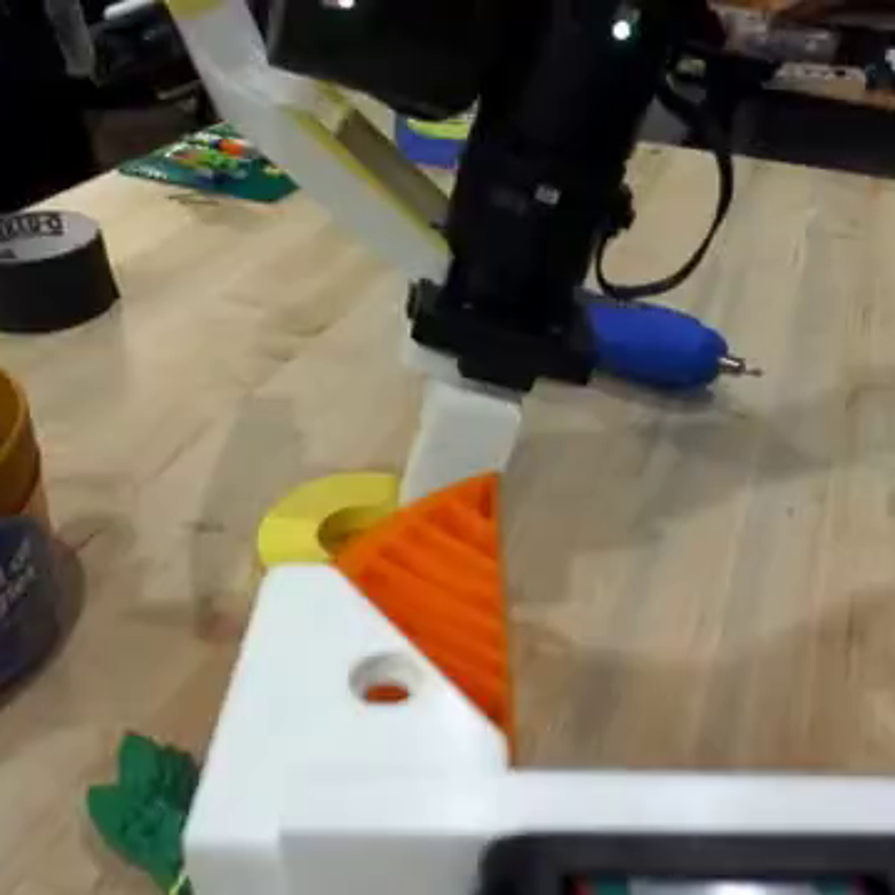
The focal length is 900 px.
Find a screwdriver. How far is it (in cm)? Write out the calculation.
Location: (665, 351)
Opposite edges: (668, 390), (676, 311)
Span in the image = √((676 - 668)² + (390 - 311)²) = 79 px
Actual span ≈ 4.6 cm
Distance = focal length · actual span / span in the image = 900 · 4.6 / 79 = 52.4 cm
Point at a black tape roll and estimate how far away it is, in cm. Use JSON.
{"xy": [36, 259], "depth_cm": 54.8}
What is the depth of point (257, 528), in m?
0.43
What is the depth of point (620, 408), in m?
0.53
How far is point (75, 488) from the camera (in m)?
0.45
